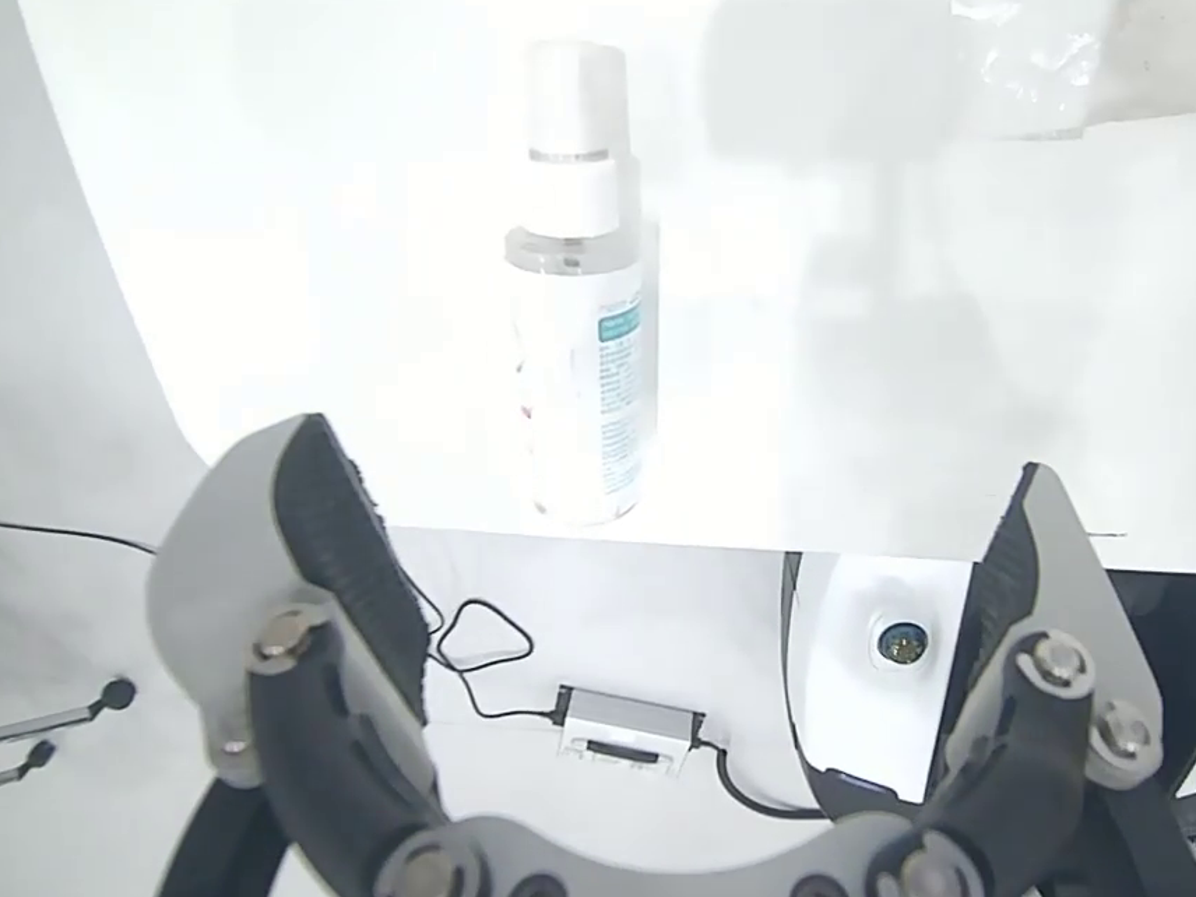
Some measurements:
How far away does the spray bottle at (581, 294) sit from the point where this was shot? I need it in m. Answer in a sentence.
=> Seen from the camera, the spray bottle at (581, 294) lies at a depth of 0.184 metres.
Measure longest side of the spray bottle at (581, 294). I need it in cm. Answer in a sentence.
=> The physical length of the spray bottle at (581, 294) comes to roughly 14.1 centimetres.
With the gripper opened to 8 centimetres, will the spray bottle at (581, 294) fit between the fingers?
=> yes
